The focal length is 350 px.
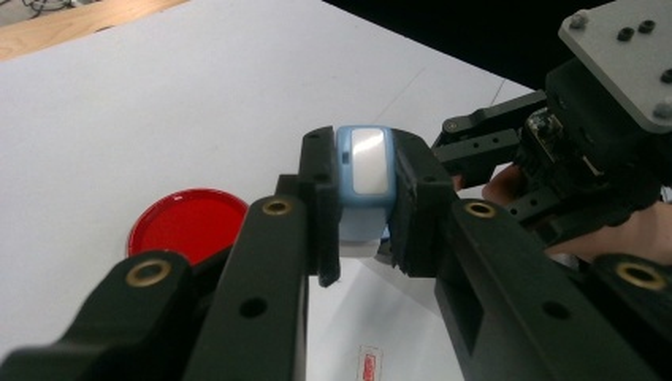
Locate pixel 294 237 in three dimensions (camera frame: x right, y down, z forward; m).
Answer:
(-0.008, 0.009, 0.069)

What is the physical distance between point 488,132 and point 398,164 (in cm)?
11.1

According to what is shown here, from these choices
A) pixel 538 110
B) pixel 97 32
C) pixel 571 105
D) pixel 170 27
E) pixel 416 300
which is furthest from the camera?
pixel 170 27

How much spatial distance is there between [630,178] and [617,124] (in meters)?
0.039

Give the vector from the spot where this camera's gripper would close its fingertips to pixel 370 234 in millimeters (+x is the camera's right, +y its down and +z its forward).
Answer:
(6, 18, 2)

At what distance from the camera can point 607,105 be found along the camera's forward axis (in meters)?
0.126

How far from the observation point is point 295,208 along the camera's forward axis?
3.11 inches

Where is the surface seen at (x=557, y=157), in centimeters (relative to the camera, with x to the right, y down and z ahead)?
(10.2, -1.5, 15.8)

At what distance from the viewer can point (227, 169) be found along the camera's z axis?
0.267 metres

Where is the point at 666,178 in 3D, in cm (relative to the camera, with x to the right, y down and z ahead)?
(13.6, -0.5, 14.1)

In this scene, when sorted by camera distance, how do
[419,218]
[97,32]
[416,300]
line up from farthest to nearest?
1. [97,32]
2. [416,300]
3. [419,218]

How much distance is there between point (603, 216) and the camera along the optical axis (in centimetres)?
15.2

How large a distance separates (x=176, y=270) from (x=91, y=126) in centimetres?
27.3

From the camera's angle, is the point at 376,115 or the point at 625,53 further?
the point at 376,115

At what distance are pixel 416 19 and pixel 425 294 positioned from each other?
0.574 metres

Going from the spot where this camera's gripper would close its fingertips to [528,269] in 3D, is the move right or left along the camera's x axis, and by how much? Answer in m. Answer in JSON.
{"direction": "right", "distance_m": 0.029}

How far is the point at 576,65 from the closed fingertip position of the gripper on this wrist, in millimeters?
103

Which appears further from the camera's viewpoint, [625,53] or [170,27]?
[170,27]

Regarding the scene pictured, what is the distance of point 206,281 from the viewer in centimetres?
7.4

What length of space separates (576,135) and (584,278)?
0.341 ft

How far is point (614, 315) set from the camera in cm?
5.8

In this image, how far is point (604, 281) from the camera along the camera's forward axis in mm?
60

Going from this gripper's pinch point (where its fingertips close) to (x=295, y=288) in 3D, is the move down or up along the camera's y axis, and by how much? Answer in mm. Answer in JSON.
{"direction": "down", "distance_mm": 21}

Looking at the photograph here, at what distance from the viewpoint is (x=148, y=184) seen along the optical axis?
0.244 metres

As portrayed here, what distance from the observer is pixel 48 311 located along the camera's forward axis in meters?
0.182

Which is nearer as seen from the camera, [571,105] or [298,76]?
[571,105]

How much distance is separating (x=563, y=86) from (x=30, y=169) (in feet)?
1.043
